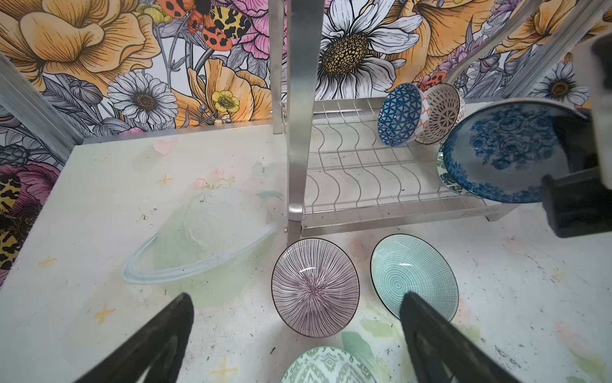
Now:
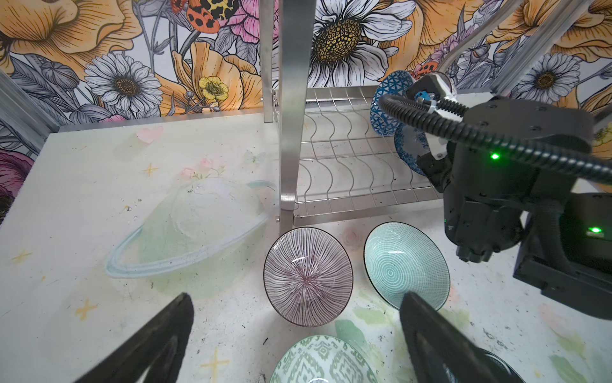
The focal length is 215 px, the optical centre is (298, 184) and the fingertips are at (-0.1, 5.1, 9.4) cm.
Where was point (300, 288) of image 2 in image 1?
[307, 298]
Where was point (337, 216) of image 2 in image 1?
[344, 228]
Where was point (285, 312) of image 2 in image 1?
[292, 322]
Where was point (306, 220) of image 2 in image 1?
[313, 231]
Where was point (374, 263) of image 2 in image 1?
[381, 275]
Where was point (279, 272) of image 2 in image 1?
[287, 282]
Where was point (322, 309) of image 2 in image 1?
[328, 320]
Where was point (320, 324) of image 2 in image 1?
[326, 336]
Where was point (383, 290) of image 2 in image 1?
[391, 303]
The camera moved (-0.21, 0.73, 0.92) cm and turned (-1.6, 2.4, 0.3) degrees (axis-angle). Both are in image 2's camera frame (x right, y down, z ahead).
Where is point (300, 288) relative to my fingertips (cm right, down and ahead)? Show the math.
In image 1: (307, 298)
Lens distortion: small
Without the rotation = (307, 298) rotated by (1.6, -2.4, -0.3) degrees = (298, 290)
Parallax in x = 298 − 300 = -2 px, too small to triangulate
Depth by eye ≈ 30.6 cm
Right of the camera ≈ 0.3 cm
Down from the camera ≈ 13.7 cm
Offset = (right, down, depth) − fingertips = (0.3, 13.7, 30.6) − (-0.1, 5.1, 9.4) = (0.4, 8.6, 21.2) cm
Between the fingers? no
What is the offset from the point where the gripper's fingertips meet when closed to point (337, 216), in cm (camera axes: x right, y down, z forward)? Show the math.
In image 1: (344, 228)
Lens distortion: small
Without the rotation = (344, 228) rotated by (1.6, -2.4, -0.3) degrees = (335, 221)
Parallax in y = 221 − 216 = 5 px, too small to triangulate
Depth by eye ≈ 32.1 cm
Right of the camera ≈ 5.8 cm
Down from the camera ≈ 4.5 cm
Offset = (right, down, depth) − fingertips = (5.8, 4.5, 32.1) − (-0.1, 5.1, 9.4) = (5.9, -0.6, 22.7) cm
Between the fingers? no
